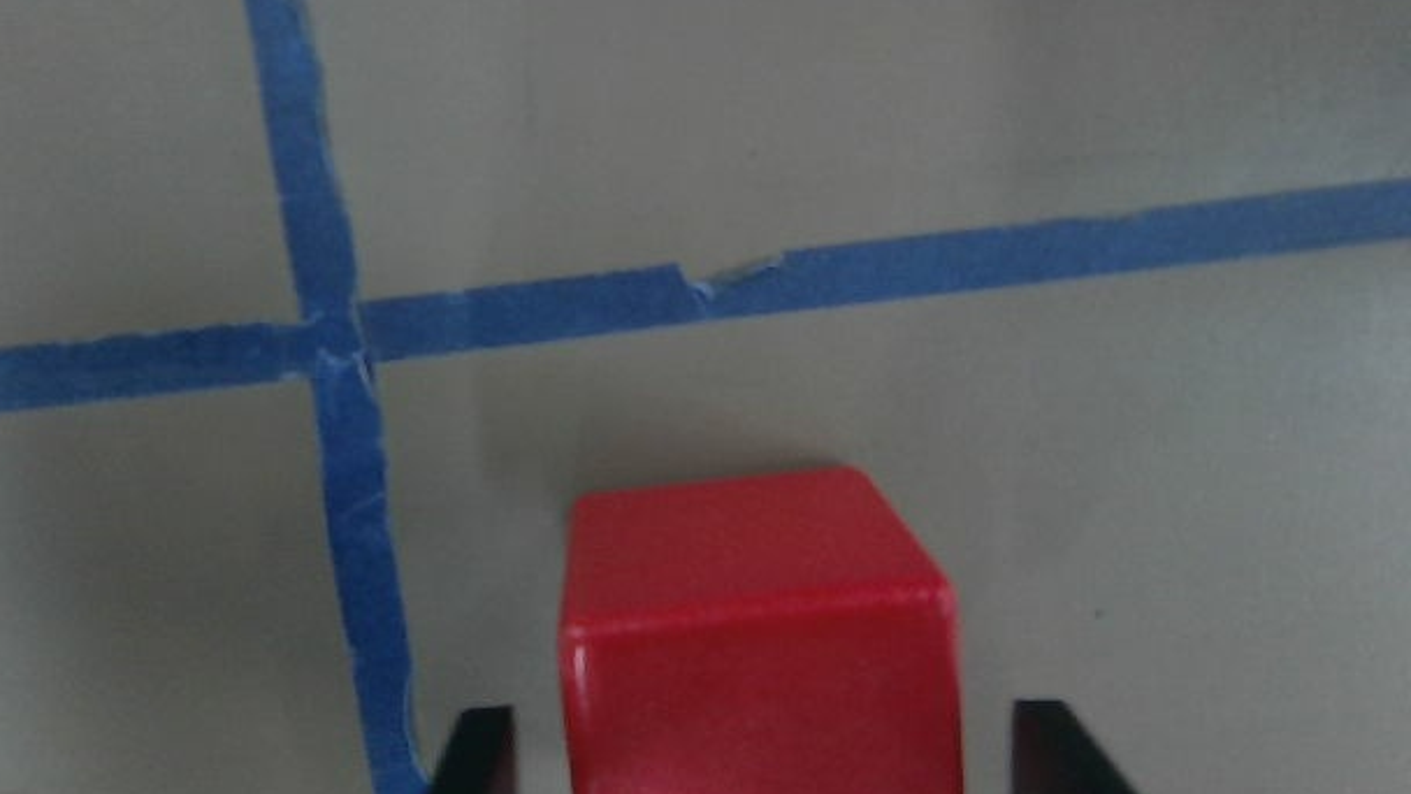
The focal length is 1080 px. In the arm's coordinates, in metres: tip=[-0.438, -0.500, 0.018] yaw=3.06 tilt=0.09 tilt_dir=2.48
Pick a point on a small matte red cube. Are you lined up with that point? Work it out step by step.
Small matte red cube: at (757, 628)
Spot straight below the gripper: (758, 750)
Error right in the image: about -0.003 m
Error up in the image: about 0.030 m
Image right, in the arm's axes = (cos(yaw), sin(yaw)) = (cos(3.06), sin(3.06)) = (-0.997, 0.082)
Image up, in the arm's axes = (-sin(yaw), cos(yaw)) = (-0.082, -0.997)
Move = error right * image right + error up * image up = -0.003 * (-0.997, 0.082) + 0.030 * (-0.082, -0.997) = (0.001, -0.030) m
New position = tip + move = (-0.438, -0.500) + (0.001, -0.030) = (-0.437, -0.530) m
Distance to move = sqrt(0.001^2 + (-0.030)^2) = 0.030 m
Lined up (within 0.02 m)? 0.030 >= 0.02, so no
